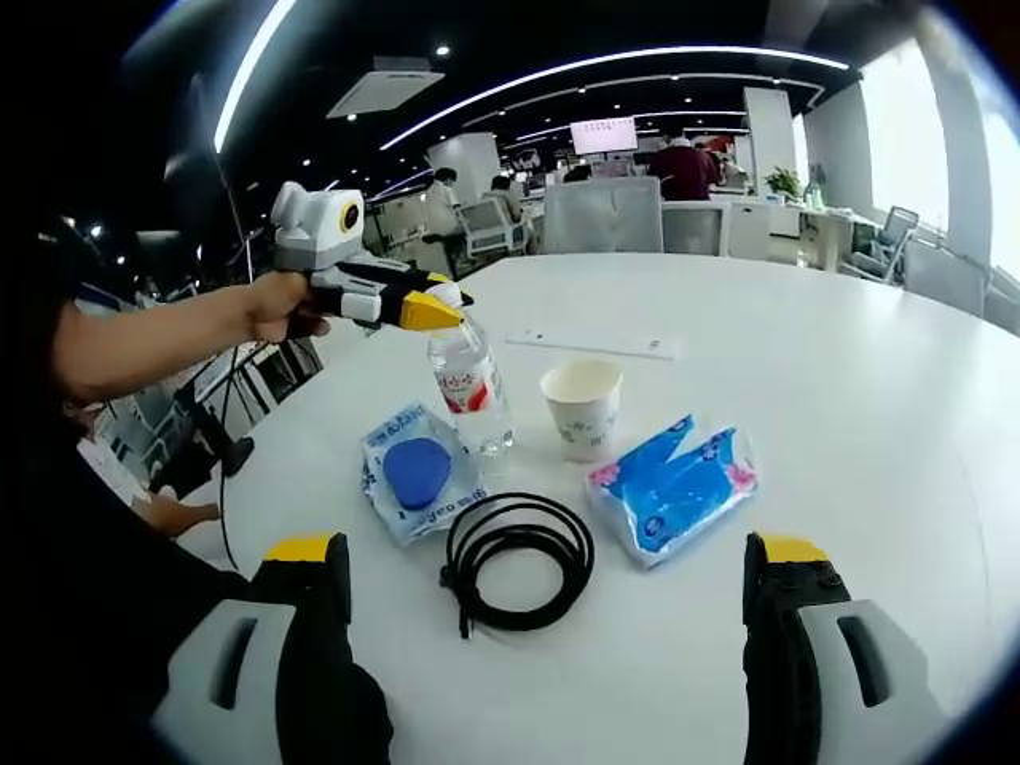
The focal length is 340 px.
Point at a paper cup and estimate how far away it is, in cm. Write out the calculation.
Pixel: (582, 389)
Edge pixels: (580, 360), (580, 461)
Span in pixels = 461 − 360 = 101 px
Physical span ≈ 10.2 cm
Depth = focal length × physical span / span in pixels = 340 × 10.2 / 101 = 34.3 cm
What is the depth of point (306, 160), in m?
3.21
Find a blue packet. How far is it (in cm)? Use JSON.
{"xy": [657, 494], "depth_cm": 25.4}
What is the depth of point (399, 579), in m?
0.26
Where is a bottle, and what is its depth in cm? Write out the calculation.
Pixel: (462, 359)
Edge pixels: (443, 395), (499, 377)
Span in pixels = √((499 − 443)² + (395 − 377)²) = 59 px
Physical span ≈ 5.2 cm
Depth = focal length × physical span / span in pixels = 340 × 5.2 / 59 = 30.0 cm
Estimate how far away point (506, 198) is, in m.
2.88
